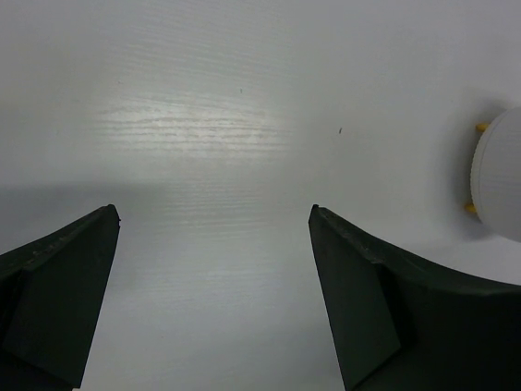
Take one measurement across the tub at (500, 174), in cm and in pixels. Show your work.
Real size ≈ 11.8 cm
Edge pixels: (495, 118), (495, 232)
Size in pixels = 232 - 118 = 114 px
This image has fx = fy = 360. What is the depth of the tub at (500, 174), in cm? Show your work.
Depth = focal length · real size / size in pixels = 360 · 11.8 / 114 = 37.3 cm
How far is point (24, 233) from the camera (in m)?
0.22
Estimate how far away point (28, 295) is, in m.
0.08
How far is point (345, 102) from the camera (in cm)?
31.3
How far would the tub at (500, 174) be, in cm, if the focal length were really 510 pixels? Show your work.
Depth = focal length · real size / size in pixels = 510 · 11.8 / 114 = 52.8 cm
